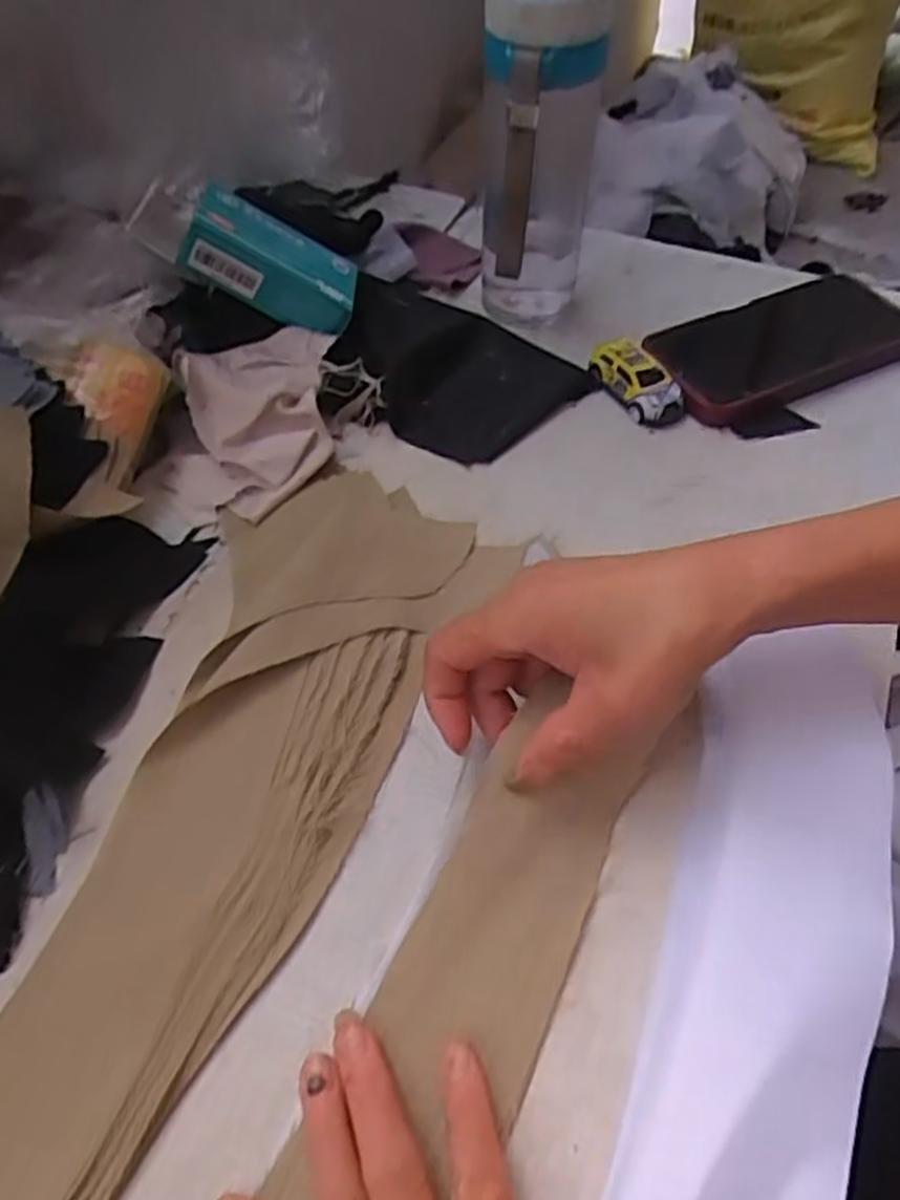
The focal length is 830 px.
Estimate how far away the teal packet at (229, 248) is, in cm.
49.2
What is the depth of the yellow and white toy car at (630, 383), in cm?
48.3
